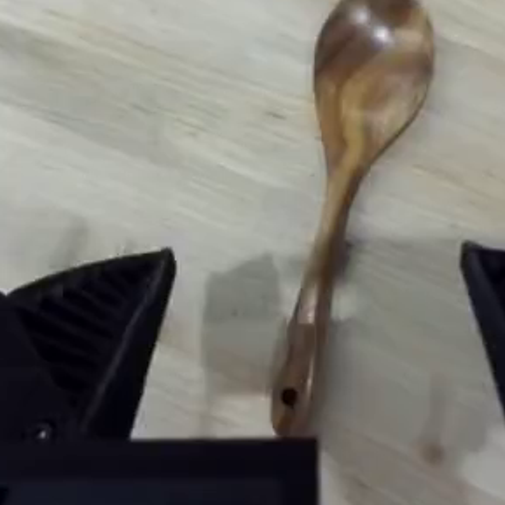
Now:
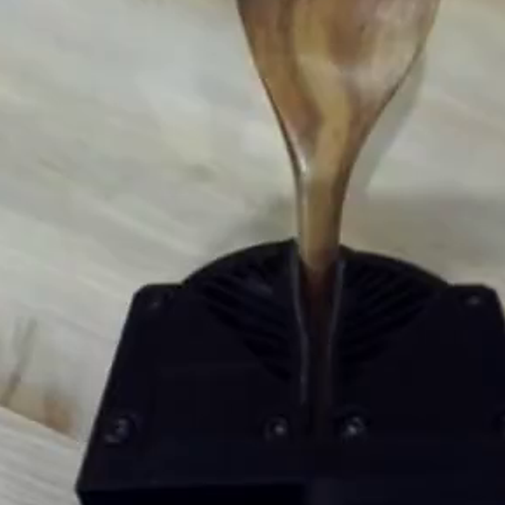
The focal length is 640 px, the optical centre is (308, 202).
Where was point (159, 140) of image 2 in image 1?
[239, 87]
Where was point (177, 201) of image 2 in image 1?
[255, 139]
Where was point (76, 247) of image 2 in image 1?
[167, 180]
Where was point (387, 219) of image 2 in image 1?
[441, 151]
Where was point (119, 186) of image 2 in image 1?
[204, 126]
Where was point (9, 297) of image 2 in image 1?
[109, 224]
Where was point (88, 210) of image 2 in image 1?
[177, 148]
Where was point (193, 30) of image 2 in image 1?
out of view
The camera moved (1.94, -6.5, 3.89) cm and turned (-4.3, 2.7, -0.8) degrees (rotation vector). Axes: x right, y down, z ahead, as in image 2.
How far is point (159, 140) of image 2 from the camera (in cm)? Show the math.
Match in image 1: (239, 87)
Lens distortion: small
Without the rotation = (239, 87) rotated by (4.3, -2.7, 0.8) degrees = (209, 35)
Shift in y = 35 − 140 = -105 px
Pixels from centre = 35 − 202 = -167 px
Depth = (focal length × move down − pixels from centre × move ahead) / shift = (640 × (-6.5) − (-167) × 3.89) / (-105) = (-4160 − (-649.63)) / (-105) = -3510.37 / (-105) = 33.4 cm
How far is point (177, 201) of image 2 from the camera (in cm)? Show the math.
Match in image 1: (255, 139)
Lens distortion: small
Without the rotation = (255, 139) rotated by (4.3, -2.7, 0.8) degrees = (225, 89)
Shift in y = 89 − 201 = -112 px
Pixels from centre = 89 − 202 = -113 px
Depth = (focal length × move down − pixels from centre × move ahead) / shift = (640 × (-6.5) − (-113) × 3.89) / (-112) = (-4160 − (-439.57)) / (-112) = -3720.43 / (-112) = 33.2 cm
